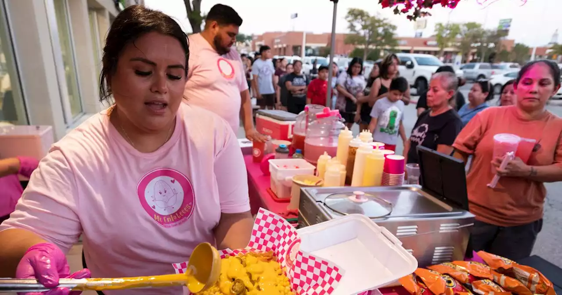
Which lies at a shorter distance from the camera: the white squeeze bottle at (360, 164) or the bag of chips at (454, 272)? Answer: The bag of chips sits closer.
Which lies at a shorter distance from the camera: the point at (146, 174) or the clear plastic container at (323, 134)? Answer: The point at (146, 174) sits closer.
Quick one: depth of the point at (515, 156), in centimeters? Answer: It's about 149.7 cm away.
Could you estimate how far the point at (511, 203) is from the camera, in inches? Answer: I'd estimate 60.5 in.
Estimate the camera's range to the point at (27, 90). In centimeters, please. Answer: Roughly 234.9 cm from the viewpoint.
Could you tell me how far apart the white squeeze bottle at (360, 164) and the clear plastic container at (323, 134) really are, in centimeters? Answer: Roughly 57.3 cm in a straight line.
